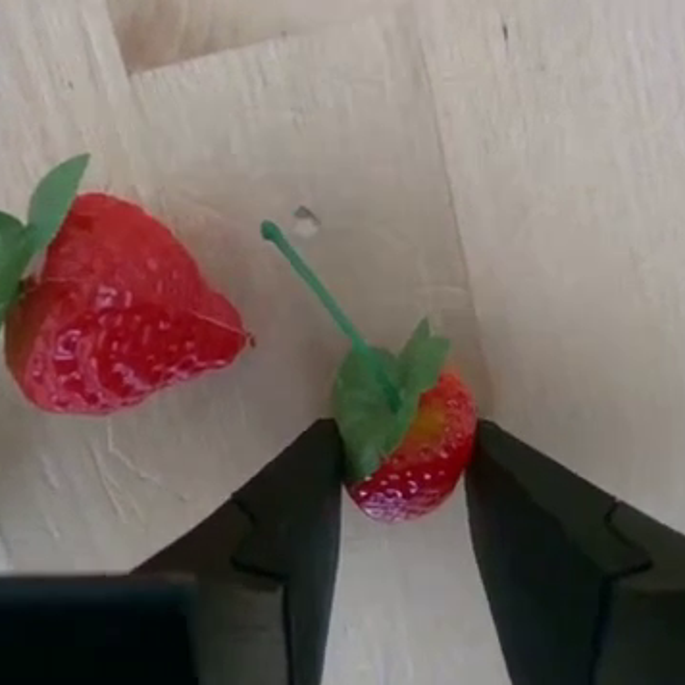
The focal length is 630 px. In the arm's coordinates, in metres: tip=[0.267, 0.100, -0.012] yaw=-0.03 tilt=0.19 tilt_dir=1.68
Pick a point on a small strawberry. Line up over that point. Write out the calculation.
Small strawberry: at (406, 447)
Going straight down, the gripper lands at: (409, 449)
Error right in the picture ≈ -0.001 m
Error up in the picture ≈ 0.006 m
Picture right, in the arm's axes = (cos(yaw), sin(yaw)) = (cos(-0.03), sin(-0.03)) = (1.000, -0.030)
Picture up, in the arm's axes = (-sin(yaw), cos(yaw)) = (0.030, 1.000)
Move = error right * picture right + error up * picture up = -0.001 * (1.000, -0.030) + 0.006 * (0.030, 1.000) = (-0.001, 0.006) m
New position = tip + move = (0.267, 0.100) + (-0.001, 0.006) = (0.266, 0.106) m
Distance to move = sqrt((-0.001)^2 + 0.006^2) = 0.006 m
Already lined up (within 0.02 m)? 0.006 < 0.02, so yes
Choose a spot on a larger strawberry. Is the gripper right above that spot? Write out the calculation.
Larger strawberry: at (112, 304)
Going straight down, the gripper lands at: (409, 449)
Error right in the picture ≈ -0.040 m
Error up in the picture ≈ 0.028 m
Picture right, in the arm's axes = (cos(yaw), sin(yaw)) = (cos(-0.03), sin(-0.03)) = (1.000, -0.030)
Picture up, in the arm's axes = (-sin(yaw), cos(yaw)) = (0.030, 1.000)
Move = error right * picture right + error up * picture up = -0.040 * (1.000, -0.030) + 0.028 * (0.030, 1.000) = (-0.039, 0.029) m
New position = tip + move = (0.267, 0.100) + (-0.039, 0.029) = (0.228, 0.129) m
Distance to move = sqrt((-0.039)^2 + 0.029^2) = 0.049 m
Lined up (within 0.02 m)? 0.049 >= 0.02, so no
